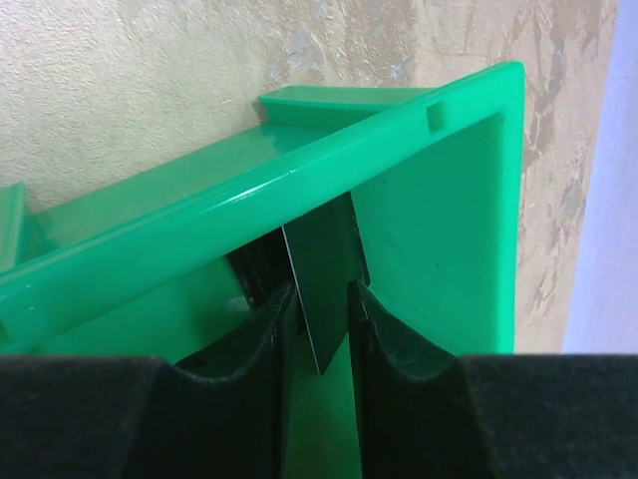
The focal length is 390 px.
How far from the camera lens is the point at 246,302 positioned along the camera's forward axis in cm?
16.5

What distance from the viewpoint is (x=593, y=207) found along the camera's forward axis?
0.361 m

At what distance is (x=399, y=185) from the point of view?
0.484ft

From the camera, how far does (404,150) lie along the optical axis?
0.275ft

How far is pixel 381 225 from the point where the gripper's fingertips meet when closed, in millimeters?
40

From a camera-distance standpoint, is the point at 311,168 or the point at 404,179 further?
the point at 404,179

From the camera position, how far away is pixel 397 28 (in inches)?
6.71

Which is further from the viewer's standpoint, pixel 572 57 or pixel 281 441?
pixel 572 57

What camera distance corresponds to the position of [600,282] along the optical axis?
40.3cm

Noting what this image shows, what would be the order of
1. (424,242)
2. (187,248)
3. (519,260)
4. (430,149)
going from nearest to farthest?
(187,248), (430,149), (424,242), (519,260)

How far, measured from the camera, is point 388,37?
0.169m

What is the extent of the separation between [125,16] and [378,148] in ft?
0.292

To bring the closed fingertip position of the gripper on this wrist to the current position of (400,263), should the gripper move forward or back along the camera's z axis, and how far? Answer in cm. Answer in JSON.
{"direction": "forward", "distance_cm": 2.0}

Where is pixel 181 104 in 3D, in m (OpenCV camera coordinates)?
(-0.047, -0.046, 0.128)

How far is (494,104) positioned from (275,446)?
97 millimetres

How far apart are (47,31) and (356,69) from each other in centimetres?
10.8

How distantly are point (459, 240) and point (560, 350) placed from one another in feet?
1.247

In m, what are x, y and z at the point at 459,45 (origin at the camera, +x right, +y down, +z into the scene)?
(0.067, -0.101, 0.196)

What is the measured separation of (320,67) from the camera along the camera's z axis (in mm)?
154

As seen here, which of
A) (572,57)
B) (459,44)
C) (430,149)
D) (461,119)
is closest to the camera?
(461,119)

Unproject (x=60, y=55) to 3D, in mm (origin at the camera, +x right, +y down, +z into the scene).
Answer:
(-73, -52, 106)

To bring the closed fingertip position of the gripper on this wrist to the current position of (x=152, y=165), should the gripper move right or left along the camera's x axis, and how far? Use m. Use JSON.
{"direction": "left", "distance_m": 0.056}

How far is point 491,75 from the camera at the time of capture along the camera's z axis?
9.4 centimetres

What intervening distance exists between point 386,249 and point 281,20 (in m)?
0.099

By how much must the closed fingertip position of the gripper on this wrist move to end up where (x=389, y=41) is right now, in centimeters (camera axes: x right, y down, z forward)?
(2.9, -10.5, 2.0)

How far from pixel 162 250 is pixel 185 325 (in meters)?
0.099

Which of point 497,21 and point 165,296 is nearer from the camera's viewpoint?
point 165,296
